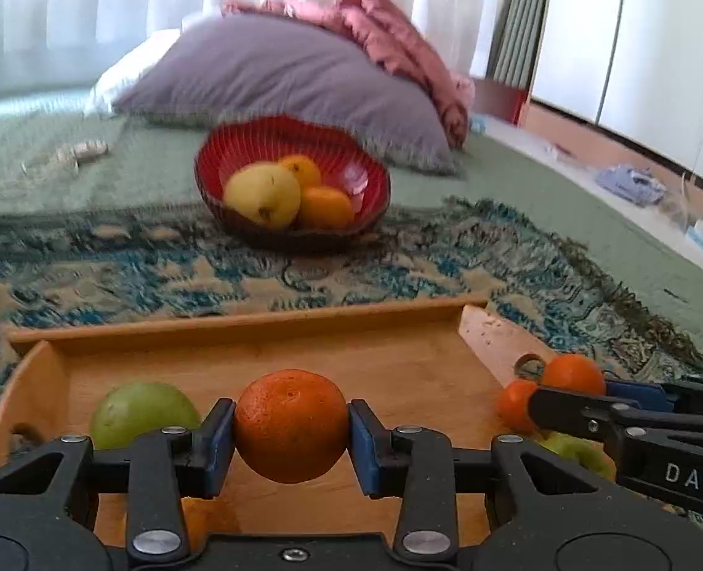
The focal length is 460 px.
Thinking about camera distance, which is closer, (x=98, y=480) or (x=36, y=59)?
(x=98, y=480)

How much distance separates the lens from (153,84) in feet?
2.573

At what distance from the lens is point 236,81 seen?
791 mm

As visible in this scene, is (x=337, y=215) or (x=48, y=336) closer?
(x=48, y=336)

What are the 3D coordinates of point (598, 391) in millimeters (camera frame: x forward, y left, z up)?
(189, -116, -47)

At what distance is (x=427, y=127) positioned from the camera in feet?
2.750

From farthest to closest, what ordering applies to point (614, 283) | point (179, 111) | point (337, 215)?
point (179, 111)
point (614, 283)
point (337, 215)

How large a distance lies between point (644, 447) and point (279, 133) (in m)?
0.517

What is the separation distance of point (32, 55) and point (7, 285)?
1.311 m

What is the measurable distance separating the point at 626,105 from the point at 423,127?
0.843m

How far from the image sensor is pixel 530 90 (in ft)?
5.216

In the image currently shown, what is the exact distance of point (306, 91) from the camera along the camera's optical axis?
799 mm

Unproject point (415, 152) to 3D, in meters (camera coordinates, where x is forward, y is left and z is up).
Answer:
(0.821, -0.122, 0.244)

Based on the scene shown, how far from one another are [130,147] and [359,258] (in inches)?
18.46

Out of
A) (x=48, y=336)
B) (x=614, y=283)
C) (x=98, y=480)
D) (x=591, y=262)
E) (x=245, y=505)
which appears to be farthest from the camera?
(x=591, y=262)

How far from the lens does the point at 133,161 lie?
625 mm

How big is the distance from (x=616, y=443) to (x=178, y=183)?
57.4 centimetres

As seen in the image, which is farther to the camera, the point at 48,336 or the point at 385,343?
the point at 385,343

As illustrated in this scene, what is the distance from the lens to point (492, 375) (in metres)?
0.339

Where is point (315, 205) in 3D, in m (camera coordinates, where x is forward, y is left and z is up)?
(0.475, 0.037, 0.084)

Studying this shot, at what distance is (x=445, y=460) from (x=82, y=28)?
1.580 m

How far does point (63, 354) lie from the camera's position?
250 mm

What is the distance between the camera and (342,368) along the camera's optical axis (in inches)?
12.26
